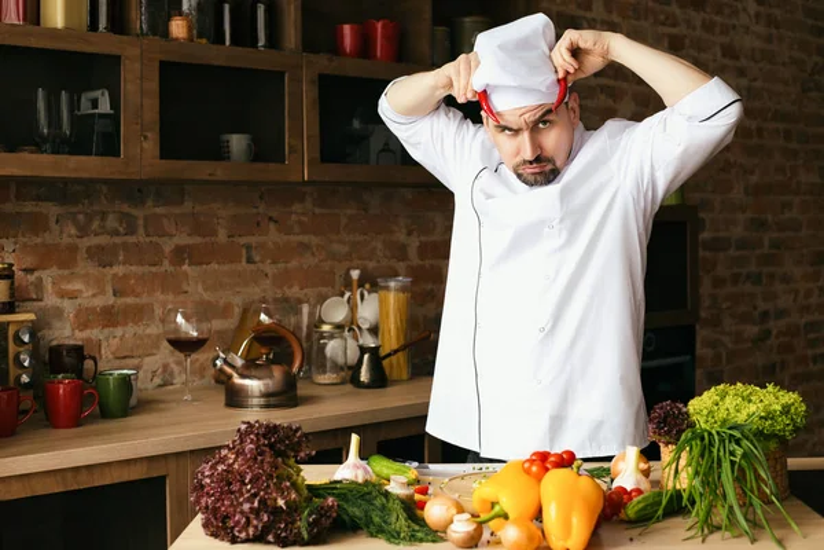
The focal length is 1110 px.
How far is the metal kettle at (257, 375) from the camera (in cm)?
325.6
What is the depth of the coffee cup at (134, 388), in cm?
324.0
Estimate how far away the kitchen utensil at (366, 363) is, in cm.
366.2
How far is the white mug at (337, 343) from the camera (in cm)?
376.4
